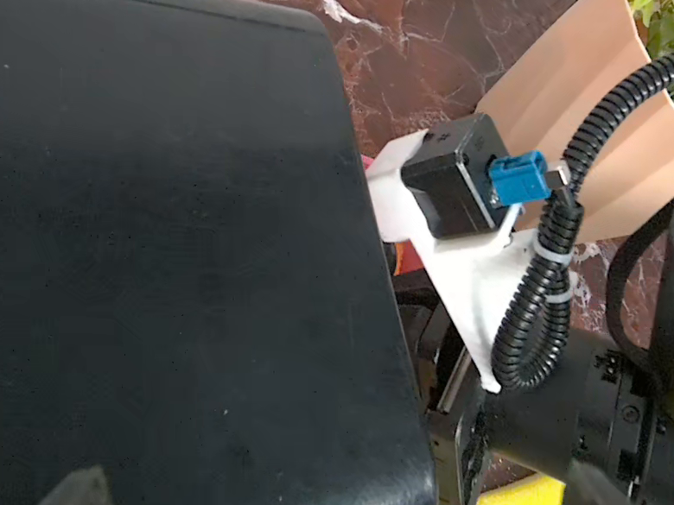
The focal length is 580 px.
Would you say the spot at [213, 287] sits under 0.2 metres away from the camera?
Yes.
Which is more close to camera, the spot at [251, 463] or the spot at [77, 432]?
The spot at [77, 432].
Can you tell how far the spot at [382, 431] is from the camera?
0.177 metres.
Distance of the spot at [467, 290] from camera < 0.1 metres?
No.
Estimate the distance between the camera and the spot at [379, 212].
0.213 metres.
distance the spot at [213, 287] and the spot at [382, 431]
0.063 metres.
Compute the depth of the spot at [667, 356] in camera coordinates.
0.188 metres.
